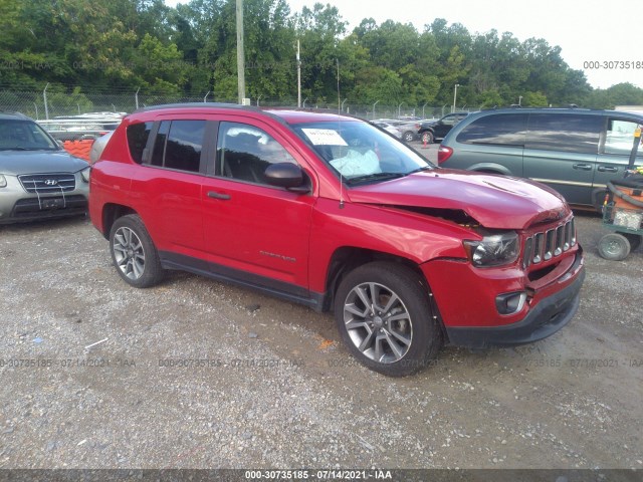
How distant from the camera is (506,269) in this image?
2.96 meters

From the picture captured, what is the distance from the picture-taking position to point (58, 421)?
2.94 m

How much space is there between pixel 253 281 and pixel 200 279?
150cm

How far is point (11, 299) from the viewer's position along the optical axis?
189 inches

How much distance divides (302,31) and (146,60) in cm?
1582

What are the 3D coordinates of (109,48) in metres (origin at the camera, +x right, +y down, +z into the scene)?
(-17.38, -15.74, 39.75)

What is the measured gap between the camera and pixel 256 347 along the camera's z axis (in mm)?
3812

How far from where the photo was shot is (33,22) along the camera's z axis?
37.6m

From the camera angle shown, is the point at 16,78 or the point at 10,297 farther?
the point at 16,78

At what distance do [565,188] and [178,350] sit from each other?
6.24m

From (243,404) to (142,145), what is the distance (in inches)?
113

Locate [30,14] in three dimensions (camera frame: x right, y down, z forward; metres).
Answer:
(-22.54, -17.55, 37.66)

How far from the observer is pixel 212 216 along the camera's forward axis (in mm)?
4090

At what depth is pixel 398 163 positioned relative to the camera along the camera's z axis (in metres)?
4.20

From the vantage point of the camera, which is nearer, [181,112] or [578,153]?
[181,112]

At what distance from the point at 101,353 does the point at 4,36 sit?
1573 inches

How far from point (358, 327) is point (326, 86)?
134ft

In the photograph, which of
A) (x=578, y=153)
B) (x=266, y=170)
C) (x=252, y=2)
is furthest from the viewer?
(x=252, y=2)

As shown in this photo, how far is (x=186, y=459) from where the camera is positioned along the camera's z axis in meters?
2.62

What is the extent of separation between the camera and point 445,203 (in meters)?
3.08

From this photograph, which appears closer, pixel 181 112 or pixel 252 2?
pixel 181 112

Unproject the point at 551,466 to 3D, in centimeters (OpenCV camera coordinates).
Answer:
(121, 119, 256)

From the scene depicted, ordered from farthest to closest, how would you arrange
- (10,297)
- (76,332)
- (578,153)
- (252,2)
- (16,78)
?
(252,2)
(16,78)
(578,153)
(10,297)
(76,332)
